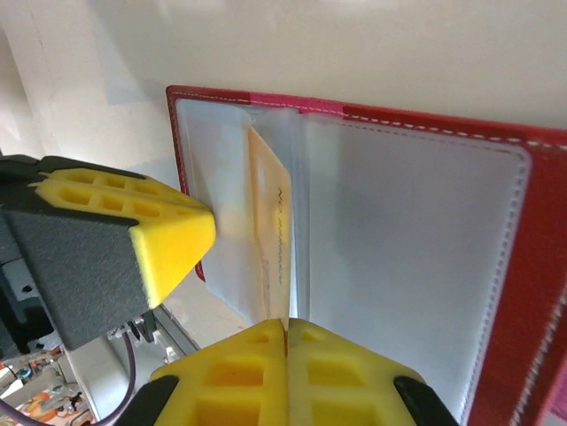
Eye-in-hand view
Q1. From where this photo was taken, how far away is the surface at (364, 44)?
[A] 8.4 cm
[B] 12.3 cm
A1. [A]

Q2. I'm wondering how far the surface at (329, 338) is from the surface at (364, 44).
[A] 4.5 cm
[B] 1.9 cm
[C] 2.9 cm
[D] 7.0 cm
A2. [D]

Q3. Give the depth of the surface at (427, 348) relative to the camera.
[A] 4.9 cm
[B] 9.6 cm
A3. [B]

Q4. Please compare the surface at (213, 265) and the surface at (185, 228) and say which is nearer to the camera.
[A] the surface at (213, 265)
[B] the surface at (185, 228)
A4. [B]

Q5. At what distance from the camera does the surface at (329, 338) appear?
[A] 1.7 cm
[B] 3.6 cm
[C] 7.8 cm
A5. [C]

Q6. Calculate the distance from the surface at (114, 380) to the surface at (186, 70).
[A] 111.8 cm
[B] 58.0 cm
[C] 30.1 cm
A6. [B]

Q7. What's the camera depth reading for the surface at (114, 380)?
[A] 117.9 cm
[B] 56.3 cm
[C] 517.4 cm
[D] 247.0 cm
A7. [B]

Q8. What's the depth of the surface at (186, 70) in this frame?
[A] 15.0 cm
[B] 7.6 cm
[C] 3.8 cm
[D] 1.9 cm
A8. [A]

